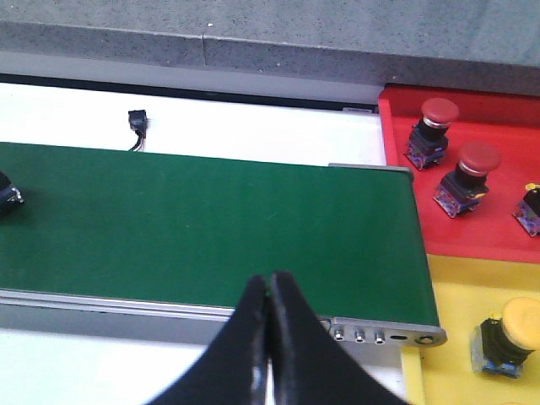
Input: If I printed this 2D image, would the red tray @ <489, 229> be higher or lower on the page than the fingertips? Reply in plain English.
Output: In the 2D image, the red tray @ <489, 229> appears higher than the fingertips.
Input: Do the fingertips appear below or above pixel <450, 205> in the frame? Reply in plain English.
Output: In the frame, the fingertips are below pixel <450, 205>.
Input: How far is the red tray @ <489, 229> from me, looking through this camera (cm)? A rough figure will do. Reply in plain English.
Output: Approximately 43 centimetres.
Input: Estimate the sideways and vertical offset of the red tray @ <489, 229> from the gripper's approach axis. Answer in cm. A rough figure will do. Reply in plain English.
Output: Shift 22 centimetres right and 11 centimetres down.
